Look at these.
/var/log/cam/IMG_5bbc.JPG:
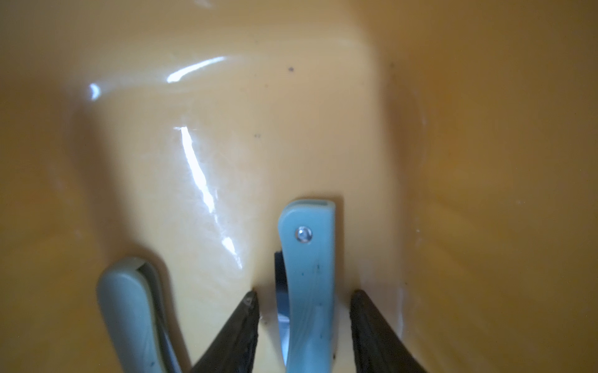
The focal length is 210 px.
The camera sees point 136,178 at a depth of 84 mm.
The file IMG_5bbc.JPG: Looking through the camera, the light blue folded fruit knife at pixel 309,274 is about 81 mm away.
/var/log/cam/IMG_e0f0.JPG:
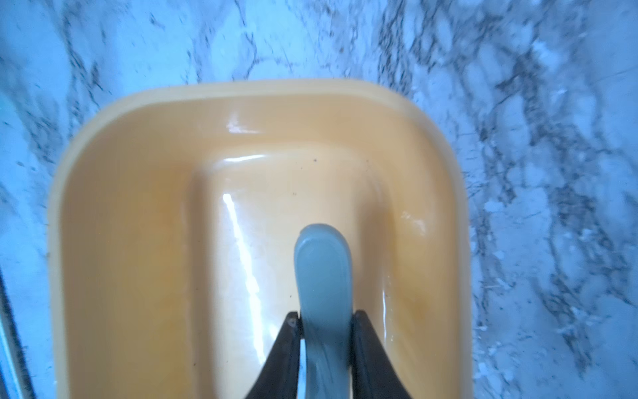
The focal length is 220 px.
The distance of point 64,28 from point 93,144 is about 132 mm.
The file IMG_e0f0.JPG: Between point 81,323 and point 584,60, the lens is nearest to point 81,323.
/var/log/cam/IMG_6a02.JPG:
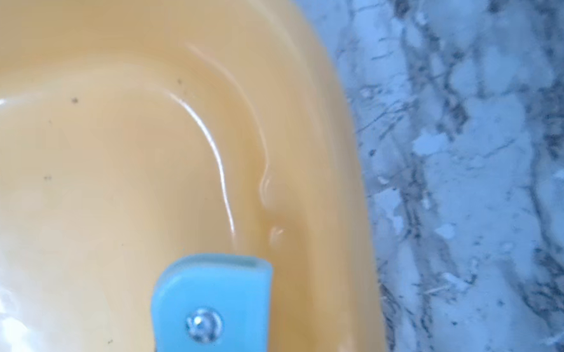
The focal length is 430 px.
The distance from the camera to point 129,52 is 137 mm.
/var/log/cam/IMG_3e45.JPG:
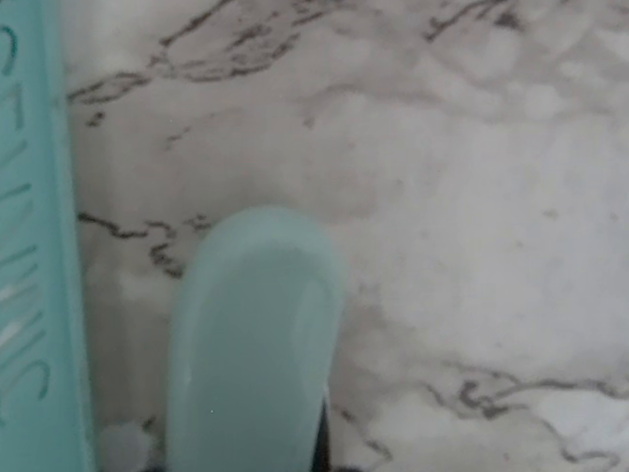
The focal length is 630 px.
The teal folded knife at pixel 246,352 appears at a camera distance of 87 mm.
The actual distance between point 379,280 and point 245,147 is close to 29 mm.
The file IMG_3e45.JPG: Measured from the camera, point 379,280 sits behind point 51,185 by 23 mm.
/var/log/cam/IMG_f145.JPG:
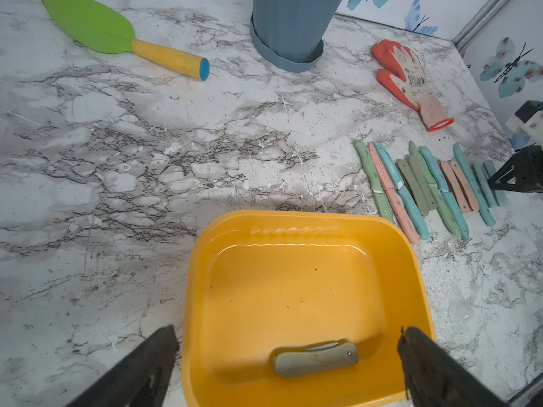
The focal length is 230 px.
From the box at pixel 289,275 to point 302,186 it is 119 mm.
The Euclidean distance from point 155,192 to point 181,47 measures 225 mm.
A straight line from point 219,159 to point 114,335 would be 206 mm long.
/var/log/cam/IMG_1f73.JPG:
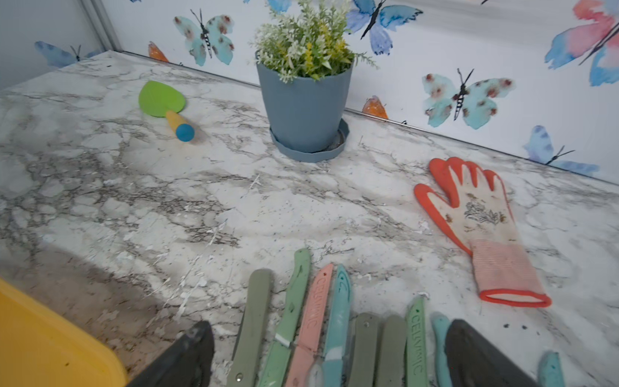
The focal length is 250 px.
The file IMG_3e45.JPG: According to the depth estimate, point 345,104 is 90 mm from the camera.
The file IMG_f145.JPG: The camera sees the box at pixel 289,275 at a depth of 272 mm.
